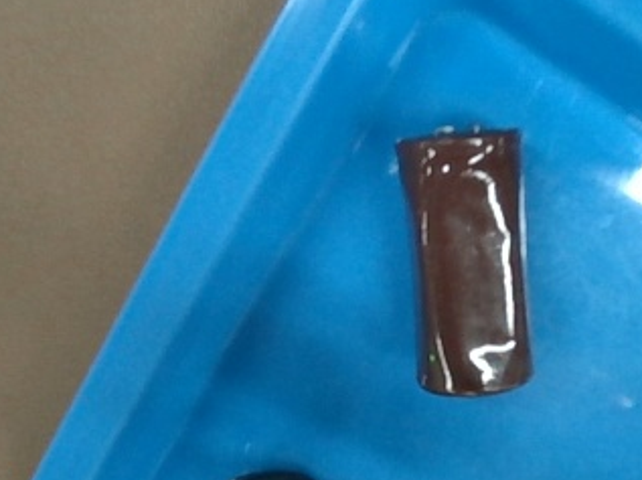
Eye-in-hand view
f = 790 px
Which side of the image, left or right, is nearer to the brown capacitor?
Right.
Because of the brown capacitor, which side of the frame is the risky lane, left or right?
Right.
